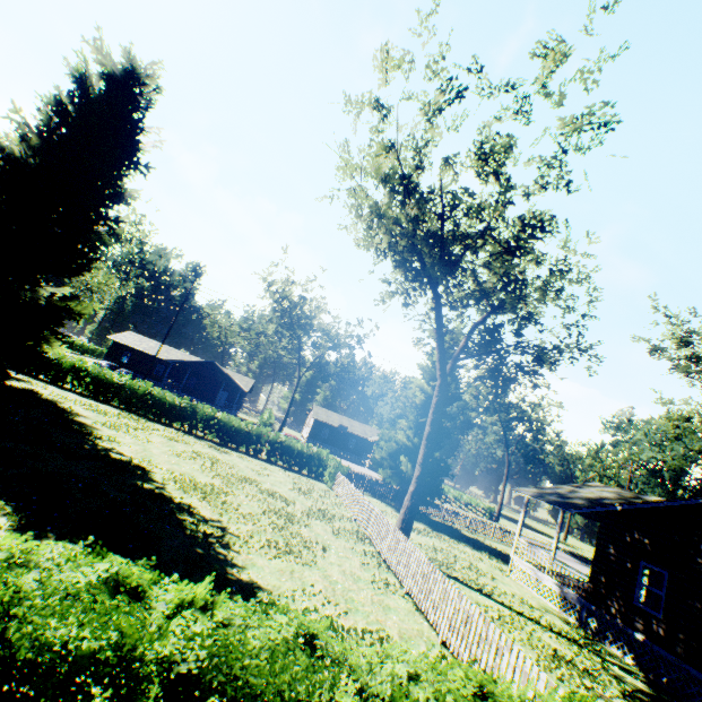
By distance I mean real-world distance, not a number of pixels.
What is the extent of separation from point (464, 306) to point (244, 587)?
20610 mm

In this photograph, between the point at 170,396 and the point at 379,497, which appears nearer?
the point at 170,396

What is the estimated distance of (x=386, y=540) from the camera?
567 inches

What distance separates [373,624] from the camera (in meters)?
8.93

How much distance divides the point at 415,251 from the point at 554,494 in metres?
15.6

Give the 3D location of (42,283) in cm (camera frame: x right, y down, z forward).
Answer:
(-1656, -363, 1959)

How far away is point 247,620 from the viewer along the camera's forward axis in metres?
4.27

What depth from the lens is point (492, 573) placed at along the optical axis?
751 inches

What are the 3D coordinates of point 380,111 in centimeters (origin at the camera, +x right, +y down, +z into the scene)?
(136, -1104, 1658)

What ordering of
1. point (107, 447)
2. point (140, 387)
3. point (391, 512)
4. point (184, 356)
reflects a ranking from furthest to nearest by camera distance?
point (184, 356) > point (140, 387) > point (391, 512) > point (107, 447)

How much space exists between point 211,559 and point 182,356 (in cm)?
5452

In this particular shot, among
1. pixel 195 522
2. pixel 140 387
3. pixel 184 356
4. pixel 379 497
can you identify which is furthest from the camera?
pixel 184 356

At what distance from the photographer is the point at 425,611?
10.3 meters

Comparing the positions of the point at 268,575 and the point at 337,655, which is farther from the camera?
the point at 268,575

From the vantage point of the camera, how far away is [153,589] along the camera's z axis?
162 inches

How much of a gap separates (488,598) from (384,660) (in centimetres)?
1309

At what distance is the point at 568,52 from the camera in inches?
437

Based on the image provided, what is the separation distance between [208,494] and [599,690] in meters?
13.6

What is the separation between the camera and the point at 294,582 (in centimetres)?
954

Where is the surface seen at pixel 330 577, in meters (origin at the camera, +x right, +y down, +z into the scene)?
(-0.60, 6.70, 10.77)

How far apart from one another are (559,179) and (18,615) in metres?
18.0

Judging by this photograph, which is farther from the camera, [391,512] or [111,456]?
[391,512]

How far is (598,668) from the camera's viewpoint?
1152cm
